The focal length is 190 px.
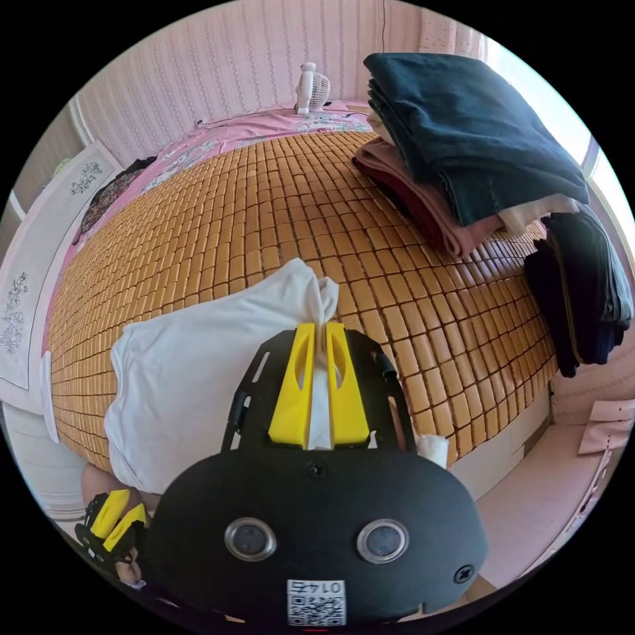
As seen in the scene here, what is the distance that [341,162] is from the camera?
306 mm

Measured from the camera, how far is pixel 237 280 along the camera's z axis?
0.685 feet

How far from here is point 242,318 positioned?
0.18 metres

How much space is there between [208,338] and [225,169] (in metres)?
0.43

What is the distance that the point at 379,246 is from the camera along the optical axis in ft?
0.72

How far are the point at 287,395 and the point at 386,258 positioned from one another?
8.03 inches

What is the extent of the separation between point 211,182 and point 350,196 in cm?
32.4

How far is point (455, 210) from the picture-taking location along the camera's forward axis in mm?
149

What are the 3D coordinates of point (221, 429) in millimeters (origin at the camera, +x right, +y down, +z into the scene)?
(-96, 104, 150)

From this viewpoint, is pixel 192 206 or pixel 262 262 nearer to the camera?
pixel 262 262

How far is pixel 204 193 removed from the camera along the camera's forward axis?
298 millimetres

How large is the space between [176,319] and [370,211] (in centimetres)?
30.8

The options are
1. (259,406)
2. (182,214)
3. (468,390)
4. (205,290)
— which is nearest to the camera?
(259,406)

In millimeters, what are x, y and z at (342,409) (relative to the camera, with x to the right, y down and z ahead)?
(9, 33, 66)

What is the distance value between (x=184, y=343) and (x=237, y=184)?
32.4cm

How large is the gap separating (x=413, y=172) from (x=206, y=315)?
0.933 feet

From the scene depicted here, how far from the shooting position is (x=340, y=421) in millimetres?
62

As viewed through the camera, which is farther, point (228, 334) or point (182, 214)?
point (182, 214)

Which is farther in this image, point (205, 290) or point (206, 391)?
point (205, 290)

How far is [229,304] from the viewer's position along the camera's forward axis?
0.19 metres

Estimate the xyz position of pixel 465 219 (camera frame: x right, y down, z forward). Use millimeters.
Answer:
(162, -114, 147)

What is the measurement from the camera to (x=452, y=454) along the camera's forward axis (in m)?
0.14

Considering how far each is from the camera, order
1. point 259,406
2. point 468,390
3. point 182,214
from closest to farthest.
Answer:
point 259,406, point 468,390, point 182,214
